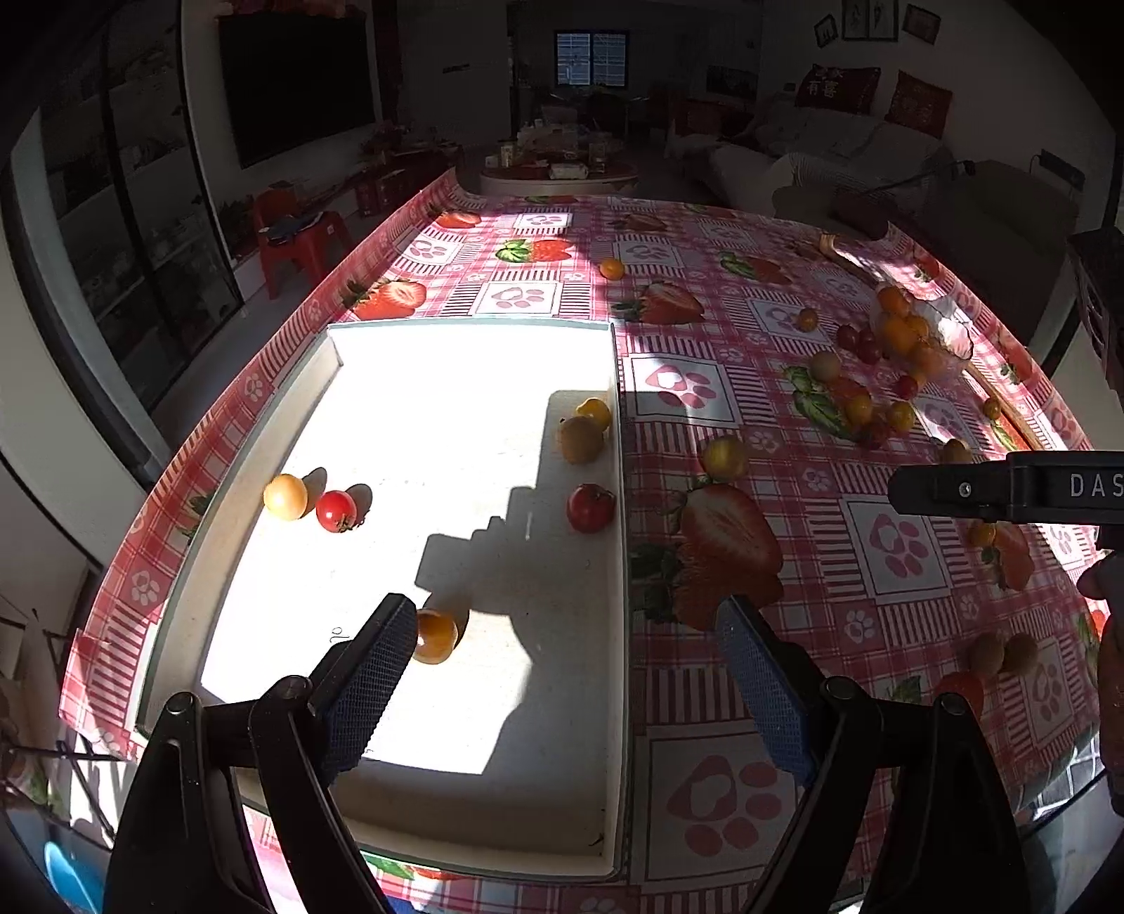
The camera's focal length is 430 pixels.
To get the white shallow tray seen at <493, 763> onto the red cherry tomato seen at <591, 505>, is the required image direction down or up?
up
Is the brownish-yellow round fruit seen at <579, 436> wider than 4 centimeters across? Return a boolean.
false
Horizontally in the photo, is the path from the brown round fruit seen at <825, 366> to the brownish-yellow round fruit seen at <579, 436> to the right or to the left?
left
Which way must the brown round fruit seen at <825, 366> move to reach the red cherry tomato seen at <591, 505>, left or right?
left
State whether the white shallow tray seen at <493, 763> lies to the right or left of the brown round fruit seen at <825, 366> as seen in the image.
left
